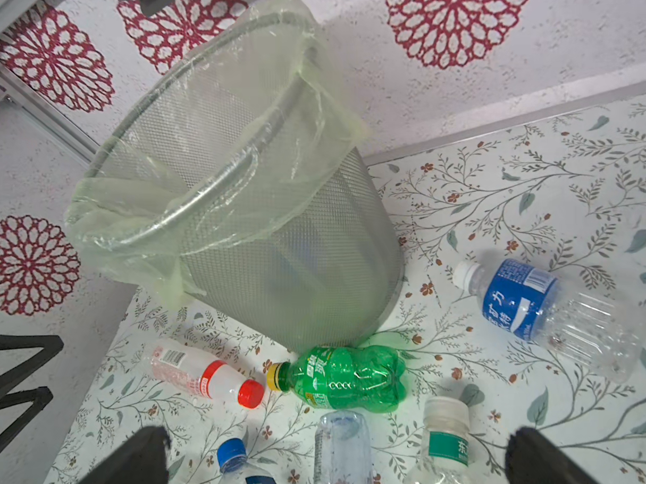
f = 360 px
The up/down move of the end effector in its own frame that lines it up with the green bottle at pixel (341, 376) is 8 inches down.
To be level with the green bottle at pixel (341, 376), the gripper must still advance 8 inches.
